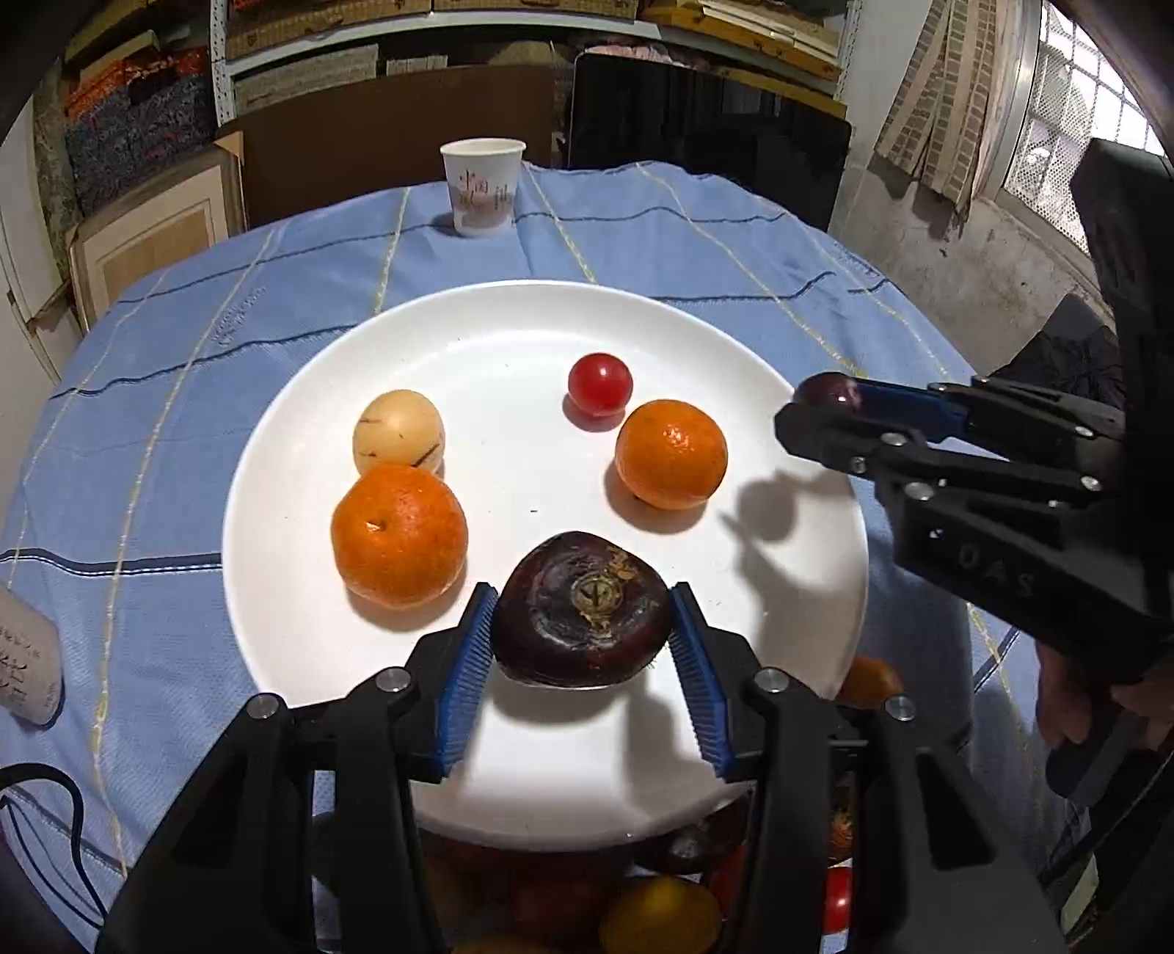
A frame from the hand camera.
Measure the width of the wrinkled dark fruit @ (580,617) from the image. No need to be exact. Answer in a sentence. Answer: It measures about 41 millimetres.
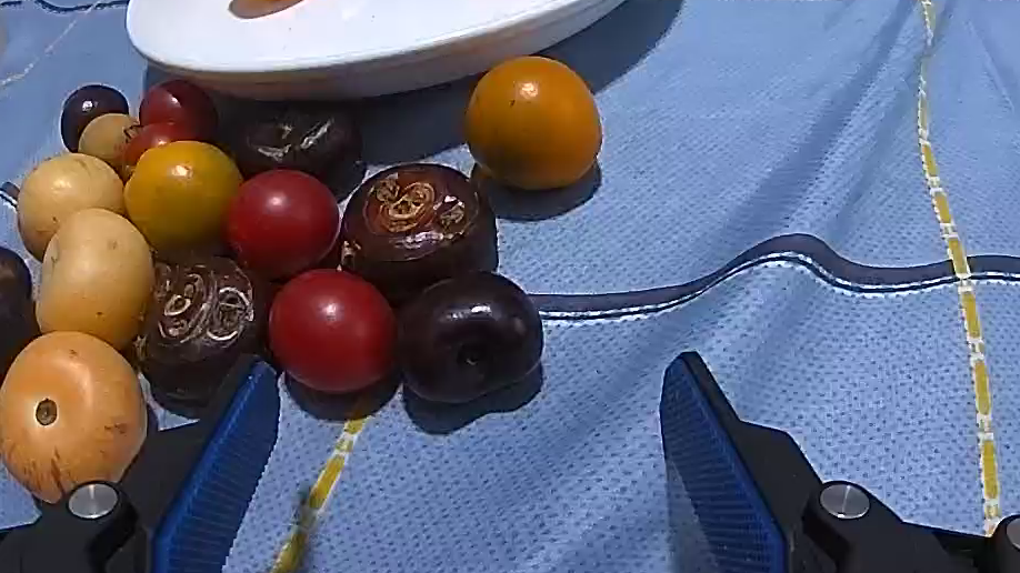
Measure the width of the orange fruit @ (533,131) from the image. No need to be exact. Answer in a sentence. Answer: It measures about 38 millimetres.
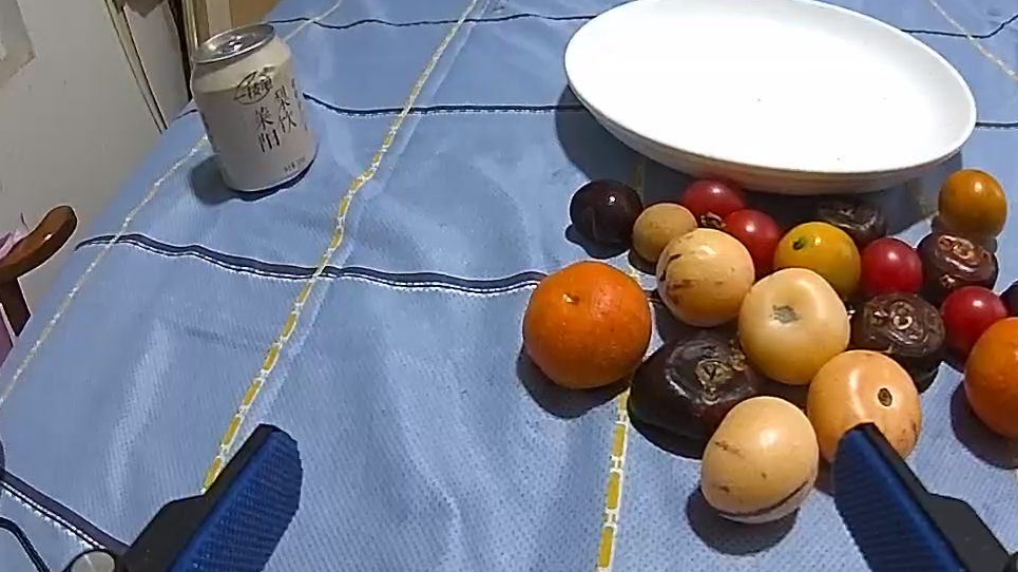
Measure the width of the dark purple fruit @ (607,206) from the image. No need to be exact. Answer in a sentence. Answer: It measures about 31 millimetres.
